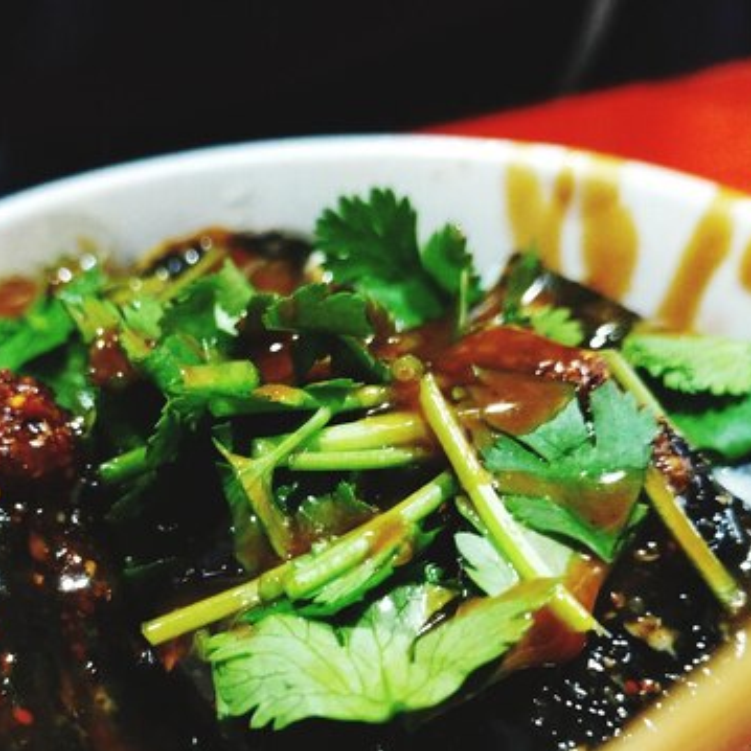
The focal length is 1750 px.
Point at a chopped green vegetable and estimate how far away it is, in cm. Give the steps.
Location: (365, 657)
Opposite edges: (214, 687), (549, 599)
Apparent span = sqrt((549 - 214)^2 + (687 - 599)^2) = 346 px
Actual span ≈ 3.1 cm
Distance = focal length * actual span / apparent span = 1750 * 3.1 / 346 = 15.7 cm
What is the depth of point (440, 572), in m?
0.17
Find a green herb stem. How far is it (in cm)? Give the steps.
Location: (300, 570)
Opposite edges: (149, 641), (454, 490)
Apparent span = sqrt((454 - 149)^2 + (641 - 490)^2) = 340 px
Actual span ≈ 3.2 cm
Distance = focal length * actual span / apparent span = 1750 * 3.2 / 340 = 16.5 cm
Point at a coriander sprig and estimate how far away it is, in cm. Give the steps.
Location: (494, 505)
Opposite edges: (419, 383), (580, 632)
Apparent span = sqrt((580 - 419)^2 + (632 - 383)^2) = 297 px
Actual span ≈ 2.8 cm
Distance = focal length * actual span / apparent span = 1750 * 2.8 / 297 = 16.5 cm
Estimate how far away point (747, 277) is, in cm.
21.1
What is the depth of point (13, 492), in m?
0.18
